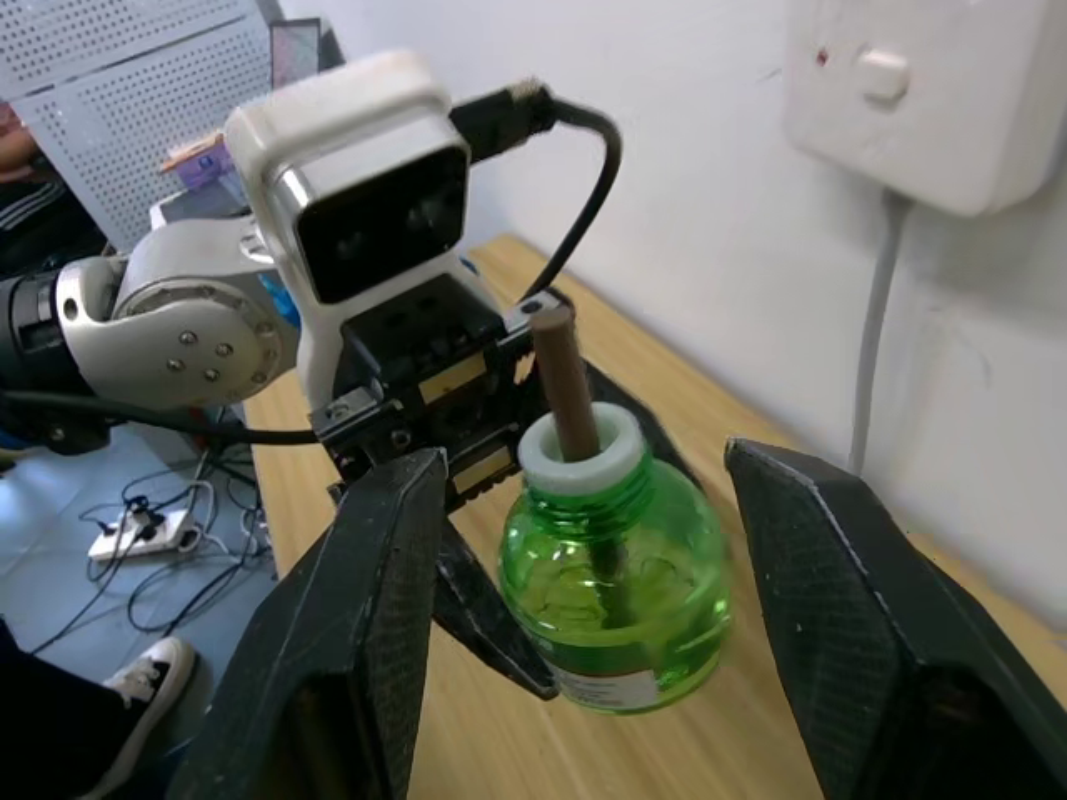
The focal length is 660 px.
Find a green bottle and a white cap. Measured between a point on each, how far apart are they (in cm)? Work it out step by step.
Green bottle: at (612, 550), depth ≈ 11.3 cm
White cap: at (591, 475), depth ≈ 10.7 cm
Difference in the image plane ≈ 1.5 cm
Depth difference = 11.3 − 10.7 = 0.6 cm
Distance = √(difference in the image plane² + depth difference²) = √(1.5² + 0.6²) = 1.6 cm
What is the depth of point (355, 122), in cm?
12.7
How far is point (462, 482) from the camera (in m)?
0.178
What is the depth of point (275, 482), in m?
0.468
